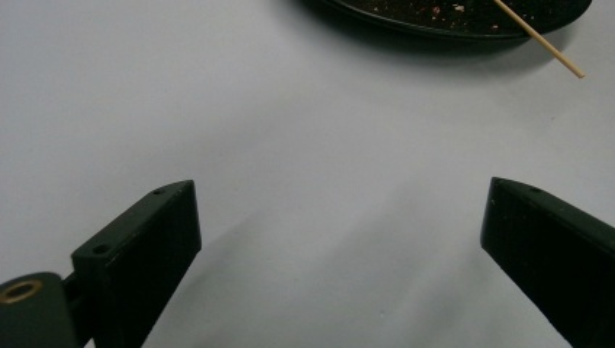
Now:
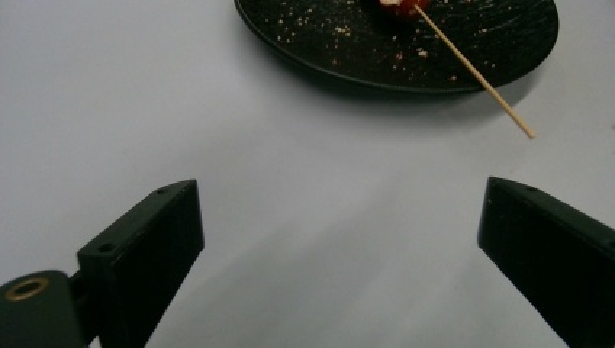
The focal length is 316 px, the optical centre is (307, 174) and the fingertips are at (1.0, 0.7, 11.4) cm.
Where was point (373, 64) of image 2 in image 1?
[412, 13]
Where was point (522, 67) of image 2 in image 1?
[562, 18]
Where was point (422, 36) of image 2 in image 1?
out of view
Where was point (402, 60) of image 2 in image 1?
[440, 13]
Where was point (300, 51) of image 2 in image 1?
out of view
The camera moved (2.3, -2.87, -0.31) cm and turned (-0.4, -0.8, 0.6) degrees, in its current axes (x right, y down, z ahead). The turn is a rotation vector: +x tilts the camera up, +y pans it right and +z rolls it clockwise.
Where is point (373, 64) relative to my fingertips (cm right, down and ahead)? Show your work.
Match in image 1: (412, 13)
Lens distortion: small
With the camera's turn undone = (412, 13) rotated by (0.4, 0.8, -0.6) degrees = (416, 8)
Shift in y = 8 - 64 = -56 px
Pixels from centre = 8 - 174 = -166 px
Depth = (focal length * move down - pixels from centre * move ahead) / shift = (316 * (-2.87) - (-166) * (-0.31)) / (-56) = (-906.92 - 51.46) / (-56) = -958.38 / (-56) = 17.1 cm
Right of the camera = (x - centre x) * depth / focal length = (373 - 307) * 17.1 / 316 = 3.6 cm
Down from the camera = (y - centre y) * depth / focal length = (64 - 174) * 17.1 / 316 = -6.0 cm
Offset = (right, down, depth) - fingertips = (3.6, -6.0, 17.1) - (1.0, 0.7, 11.4) = (2.6, -6.7, 5.7) cm
Between the fingers? no
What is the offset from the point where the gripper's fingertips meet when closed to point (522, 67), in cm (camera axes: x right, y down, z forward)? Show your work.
Match in image 1: (562, 18)
Lens distortion: small
With the camera's turn undone = (562, 18) rotated by (0.4, 0.8, -0.6) degrees = (569, 11)
Shift in y = 11 - 67 = -56 px
Pixels from centre = 11 - 174 = -163 px
Depth = (focal length * move down - pixels from centre * move ahead) / shift = (316 * (-2.87) - (-163) * (-0.31)) / (-56) = (-906.92 - 50.53) / (-56) = -957.45 / (-56) = 17.1 cm
Right of the camera: about 11.8 cm
Down from the camera: about -5.9 cm
Offset = (right, down, depth) - fingertips = (11.8, -5.9, 17.1) - (1.0, 0.7, 11.4) = (10.8, -6.6, 5.7) cm
Between the fingers? no
